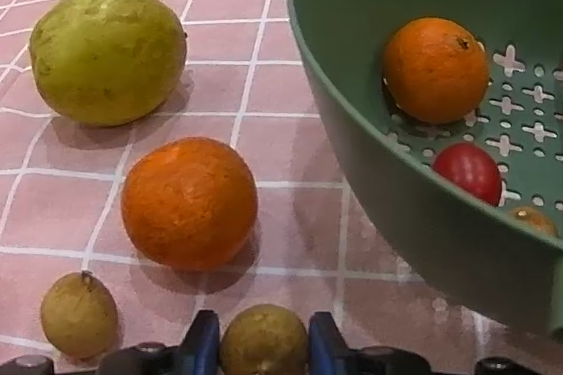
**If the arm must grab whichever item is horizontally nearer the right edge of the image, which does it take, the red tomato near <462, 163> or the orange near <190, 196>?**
The red tomato

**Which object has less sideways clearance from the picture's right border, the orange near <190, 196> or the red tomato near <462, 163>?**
The red tomato

